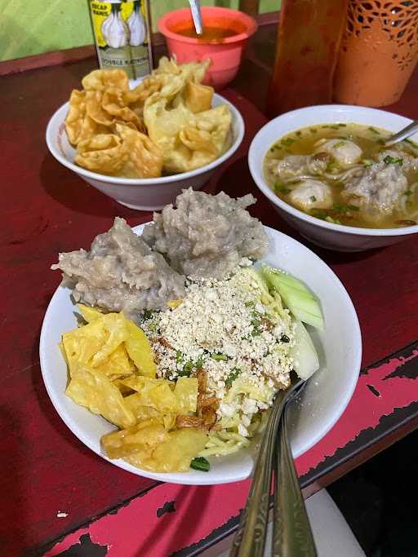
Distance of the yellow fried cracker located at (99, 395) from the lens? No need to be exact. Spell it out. forty centimetres
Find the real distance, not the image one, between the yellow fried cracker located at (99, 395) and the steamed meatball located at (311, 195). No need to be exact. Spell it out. twenty-four centimetres
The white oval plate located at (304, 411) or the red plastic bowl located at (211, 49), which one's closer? the white oval plate
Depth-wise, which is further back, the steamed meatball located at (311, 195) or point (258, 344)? the steamed meatball located at (311, 195)
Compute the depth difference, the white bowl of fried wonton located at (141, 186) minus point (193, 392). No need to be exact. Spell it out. ten centimetres
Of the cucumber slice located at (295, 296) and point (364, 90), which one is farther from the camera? point (364, 90)
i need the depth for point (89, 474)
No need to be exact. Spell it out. forty-two centimetres
